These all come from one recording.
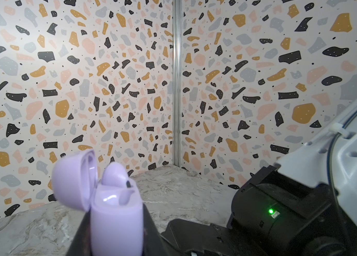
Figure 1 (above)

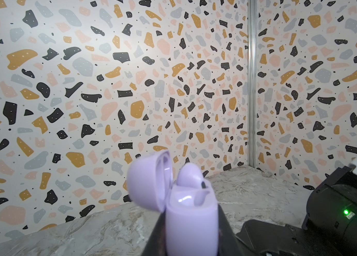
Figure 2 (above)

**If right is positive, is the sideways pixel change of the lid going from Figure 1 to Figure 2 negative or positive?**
positive

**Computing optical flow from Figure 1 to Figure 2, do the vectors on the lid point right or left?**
right

